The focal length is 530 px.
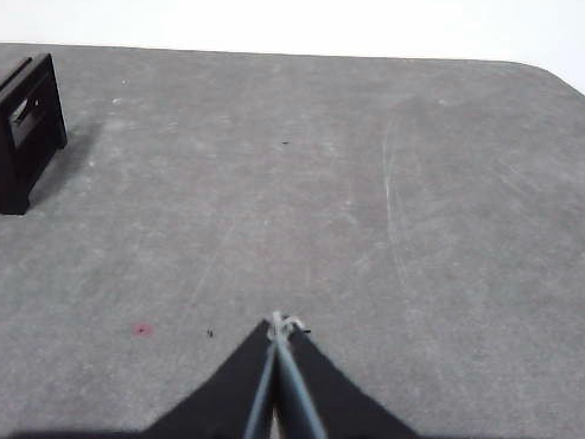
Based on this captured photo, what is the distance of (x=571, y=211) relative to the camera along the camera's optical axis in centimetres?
41.5

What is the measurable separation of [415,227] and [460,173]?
0.10m

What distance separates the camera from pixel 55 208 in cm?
37.5

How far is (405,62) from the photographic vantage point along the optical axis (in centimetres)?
72.6

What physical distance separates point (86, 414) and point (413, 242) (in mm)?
230

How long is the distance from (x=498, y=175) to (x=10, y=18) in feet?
2.02

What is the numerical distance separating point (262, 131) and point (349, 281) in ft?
0.75

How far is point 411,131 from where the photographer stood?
0.53 m

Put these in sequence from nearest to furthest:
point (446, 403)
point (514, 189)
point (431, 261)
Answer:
point (446, 403) < point (431, 261) < point (514, 189)

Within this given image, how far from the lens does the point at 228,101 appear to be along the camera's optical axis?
56.9cm

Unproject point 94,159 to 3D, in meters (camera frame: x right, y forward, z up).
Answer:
(-0.163, 0.440, 0.049)

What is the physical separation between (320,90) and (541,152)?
9.57 inches

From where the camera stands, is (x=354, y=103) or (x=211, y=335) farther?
(x=354, y=103)

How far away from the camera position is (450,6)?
0.70m

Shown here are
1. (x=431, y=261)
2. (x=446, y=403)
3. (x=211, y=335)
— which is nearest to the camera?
(x=446, y=403)

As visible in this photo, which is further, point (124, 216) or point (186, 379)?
point (124, 216)

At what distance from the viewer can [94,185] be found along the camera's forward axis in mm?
405

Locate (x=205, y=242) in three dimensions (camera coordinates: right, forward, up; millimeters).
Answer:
(-57, 352, -15)

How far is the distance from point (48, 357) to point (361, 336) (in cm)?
16.0

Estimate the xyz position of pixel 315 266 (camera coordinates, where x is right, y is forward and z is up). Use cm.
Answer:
(1.4, 33.9, -3.0)

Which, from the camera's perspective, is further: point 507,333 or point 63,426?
point 507,333

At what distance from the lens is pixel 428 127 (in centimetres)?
54.0

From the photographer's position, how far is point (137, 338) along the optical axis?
277mm
